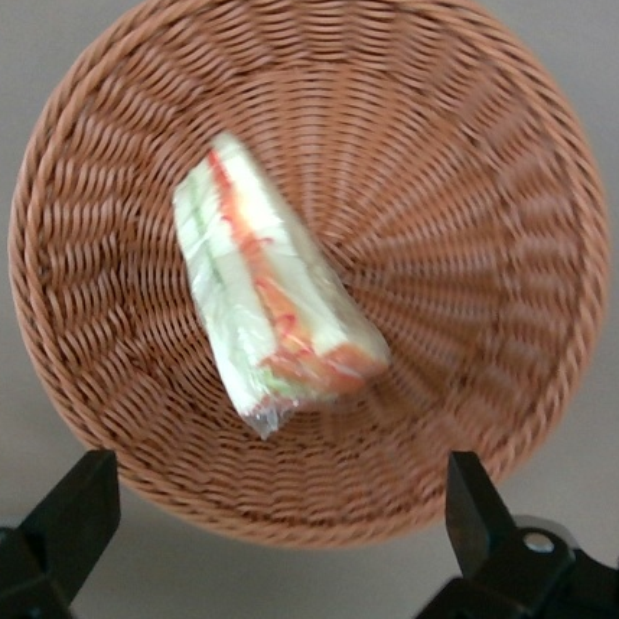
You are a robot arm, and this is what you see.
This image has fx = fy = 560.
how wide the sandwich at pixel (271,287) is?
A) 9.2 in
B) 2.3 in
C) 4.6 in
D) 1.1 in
B
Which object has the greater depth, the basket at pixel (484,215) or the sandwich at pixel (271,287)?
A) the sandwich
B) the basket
B
